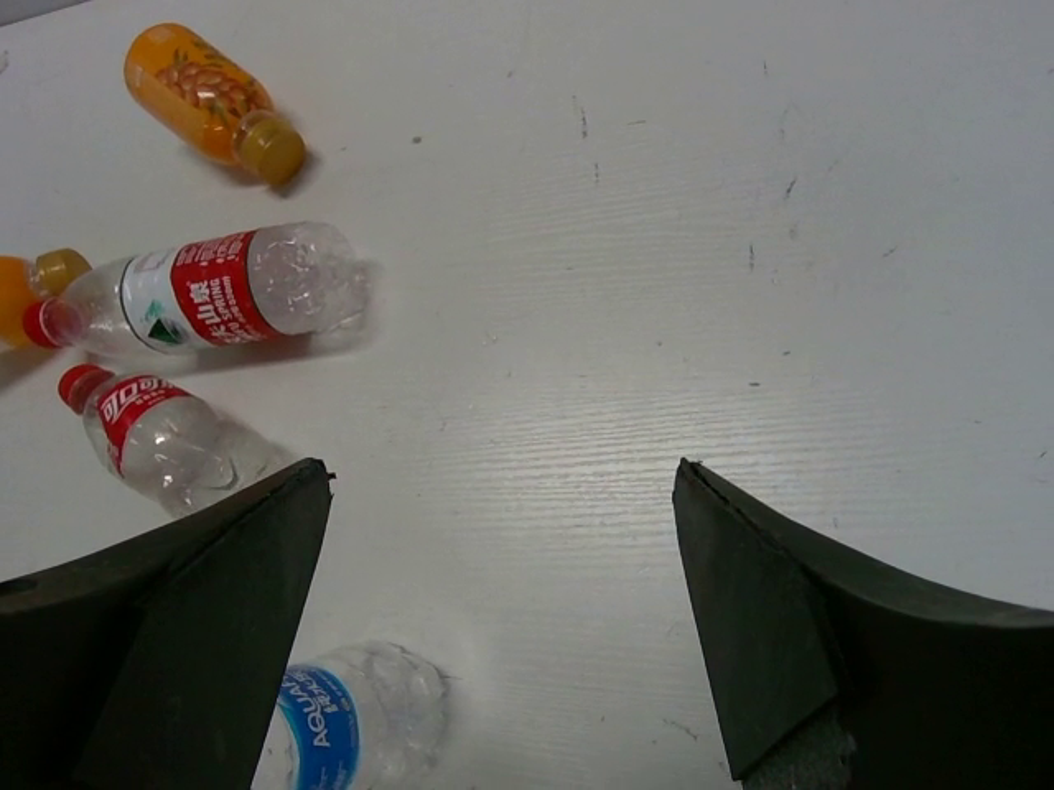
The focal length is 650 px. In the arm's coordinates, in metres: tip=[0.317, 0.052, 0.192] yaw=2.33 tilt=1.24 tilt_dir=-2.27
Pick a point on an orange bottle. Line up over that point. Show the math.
Orange bottle: pixel (185, 83)
Where the gripper would land: (624, 557)
Error right in the picture ≈ -0.254 m
Error up in the picture ≈ 0.291 m
Picture right, in the arm's axes = (cos(yaw), sin(yaw)) = (cos(2.33), sin(2.33)) = (-0.688, 0.725)
Picture up, in the arm's axes = (-sin(yaw), cos(yaw)) = (-0.725, -0.688)
Move = error right * picture right + error up * picture up = -0.254 * (-0.688, 0.725) + 0.291 * (-0.725, -0.688) = (-0.036, -0.384) m
Goal = tip + move = (0.317, 0.052) + (-0.036, -0.384) = (0.281, -0.332) m
Distance to move = sqrt((-0.036)^2 + (-0.384)^2) = 0.386 m
Already lined up (within 0.02 m)? 0.386 >= 0.02, so no
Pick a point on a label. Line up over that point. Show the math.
Label: pixel (185, 297)
Where the gripper would land: (624, 557)
Error right in the picture ≈ -0.231 m
Error up in the picture ≈ 0.141 m
Picture right, in the arm's axes = (cos(yaw), sin(yaw)) = (cos(2.33), sin(2.33)) = (-0.688, 0.725)
Picture up, in the arm's axes = (-sin(yaw), cos(yaw)) = (-0.725, -0.688)
Move = error right * picture right + error up * picture up = -0.231 * (-0.688, 0.725) + 0.141 * (-0.725, -0.688) = (0.057, -0.264) m
Goal = tip + move = (0.317, 0.052) + (0.057, -0.264) = (0.374, -0.212) m
Distance to move = sqrt(0.057^2 + (-0.264)^2) = 0.270 m
Already lined up (within 0.02 m)? 0.270 >= 0.02, so no
